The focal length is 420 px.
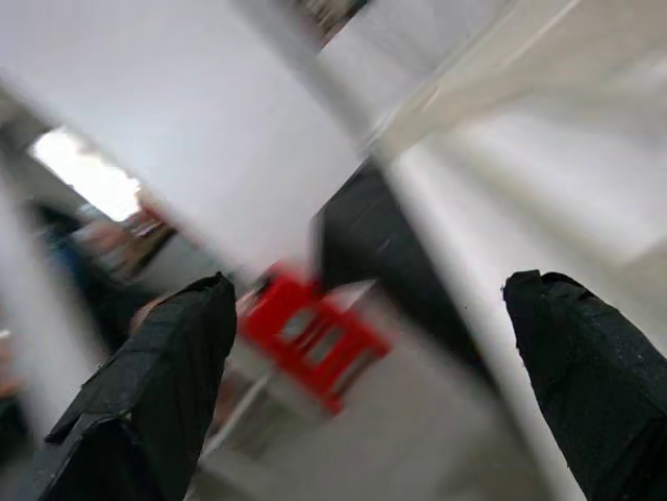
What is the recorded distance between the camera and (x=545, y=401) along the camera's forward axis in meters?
0.086

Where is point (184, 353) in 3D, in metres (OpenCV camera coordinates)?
(-0.026, 0.019, 0.075)

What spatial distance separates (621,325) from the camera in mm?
73

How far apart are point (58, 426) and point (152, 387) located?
0.012 metres

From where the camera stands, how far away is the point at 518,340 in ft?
0.329

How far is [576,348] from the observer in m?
0.074

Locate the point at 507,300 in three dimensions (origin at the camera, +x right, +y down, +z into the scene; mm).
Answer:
(43, 13, 104)

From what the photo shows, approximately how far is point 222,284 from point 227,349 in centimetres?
1.5

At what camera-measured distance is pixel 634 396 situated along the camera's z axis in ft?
0.203

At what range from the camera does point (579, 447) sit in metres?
0.075

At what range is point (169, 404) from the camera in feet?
0.224

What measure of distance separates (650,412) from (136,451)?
74 mm

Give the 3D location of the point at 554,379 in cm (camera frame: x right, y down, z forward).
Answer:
(4.3, 2.6, 8.2)

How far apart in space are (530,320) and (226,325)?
0.223 ft

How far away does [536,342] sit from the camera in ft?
0.295

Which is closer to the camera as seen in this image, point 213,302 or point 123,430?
point 123,430

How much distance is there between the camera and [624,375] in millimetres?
63
